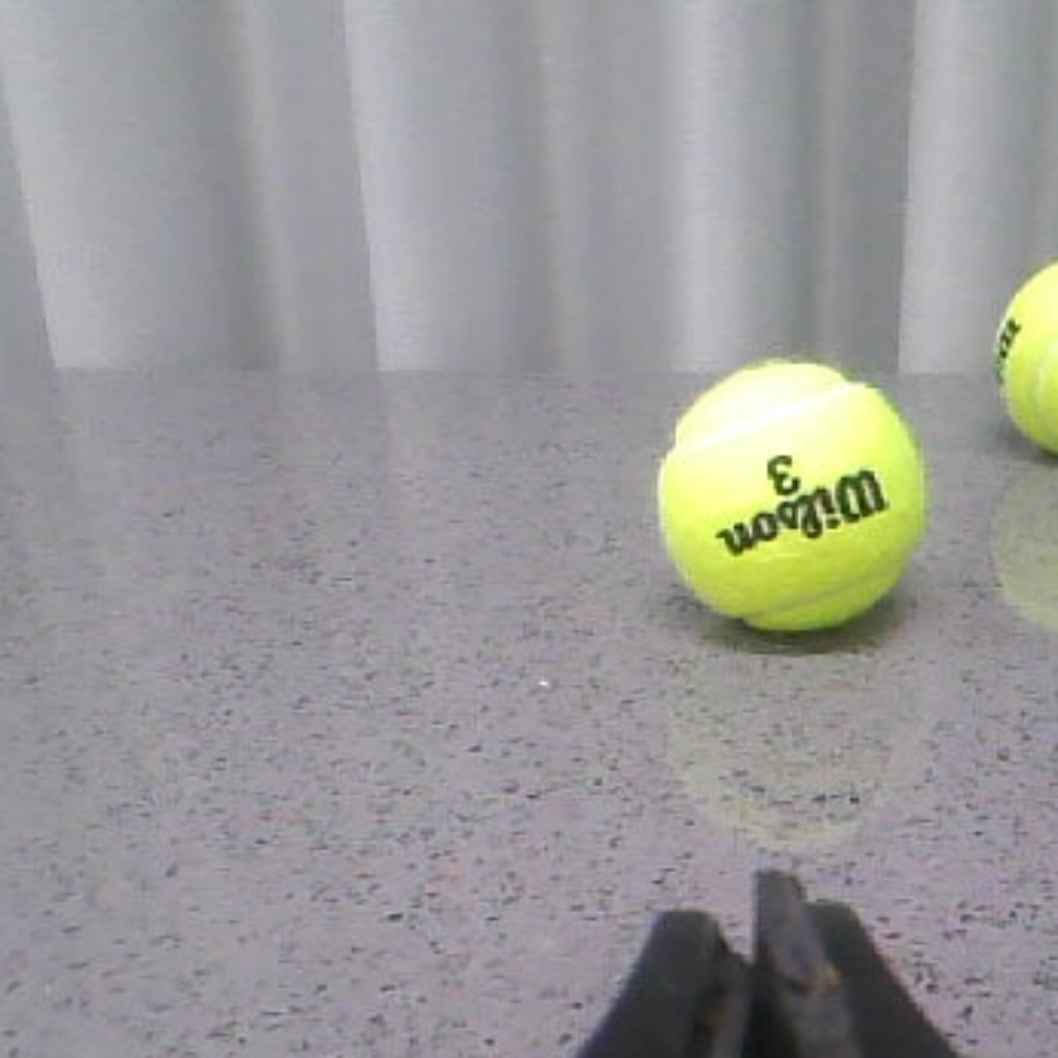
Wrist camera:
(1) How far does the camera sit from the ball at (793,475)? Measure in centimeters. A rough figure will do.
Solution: The camera sees the ball at (793,475) at a depth of 36cm.
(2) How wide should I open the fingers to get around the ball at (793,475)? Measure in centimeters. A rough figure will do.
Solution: The real-world width of the ball at (793,475) is close to 7cm.
